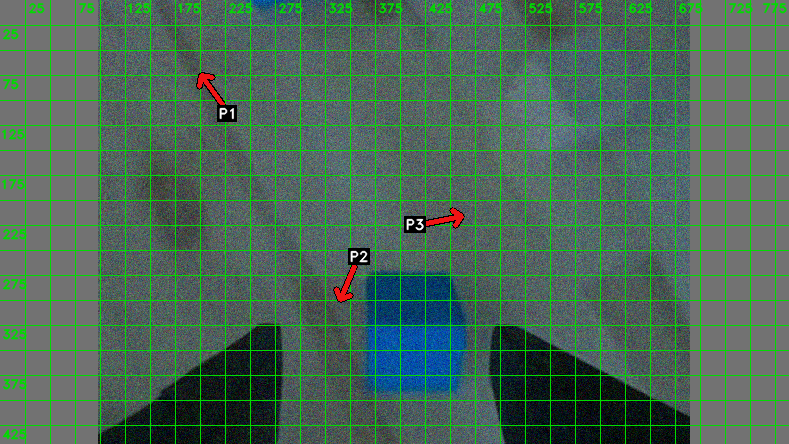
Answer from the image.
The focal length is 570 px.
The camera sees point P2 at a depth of 0.204m.
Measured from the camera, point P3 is 0.218m away.
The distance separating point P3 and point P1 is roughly 0.115m.
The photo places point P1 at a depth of 0.222m.
